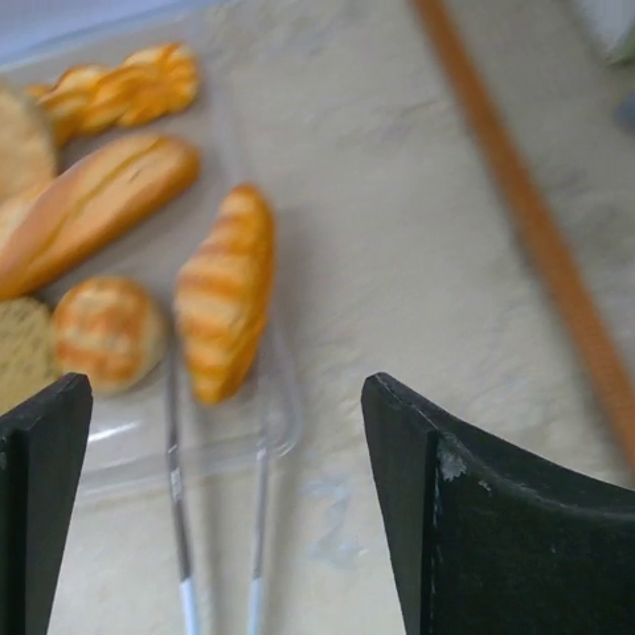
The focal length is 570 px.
If you convert top-origin pixel y to y-up coordinates using y' = height - y, which has the larger y', the oblong loaf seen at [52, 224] or the bun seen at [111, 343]?
The oblong loaf
Compared with the oblong loaf, does the bun have more room between it and the photo's bottom edge?
No
Would a gripper starting at the right edge of the image have less or more risk of hitting the oblong loaf than one at the left edge?
Less
If the image were rotated by four quarter turns, would the oblong loaf sit on the left or right?
Left
